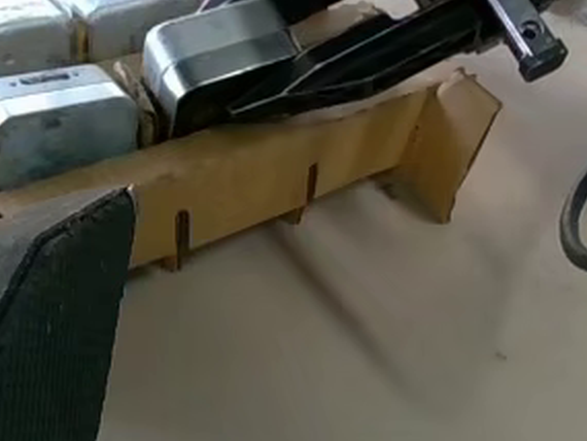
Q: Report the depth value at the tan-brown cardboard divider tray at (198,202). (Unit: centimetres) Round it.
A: Approx. 22 cm.
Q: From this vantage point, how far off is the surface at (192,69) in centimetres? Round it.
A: Approx. 21 cm.
